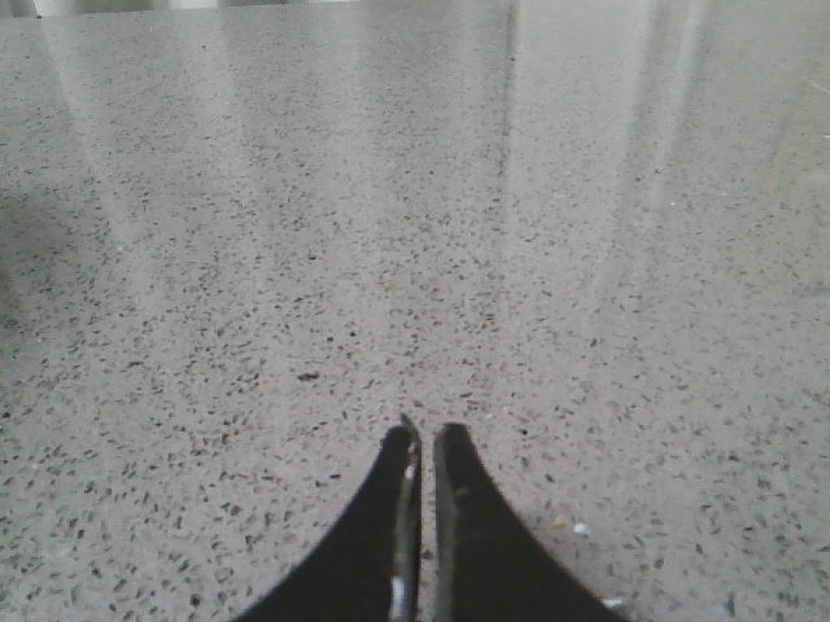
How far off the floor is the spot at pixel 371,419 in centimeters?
0.0
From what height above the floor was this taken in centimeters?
13.3
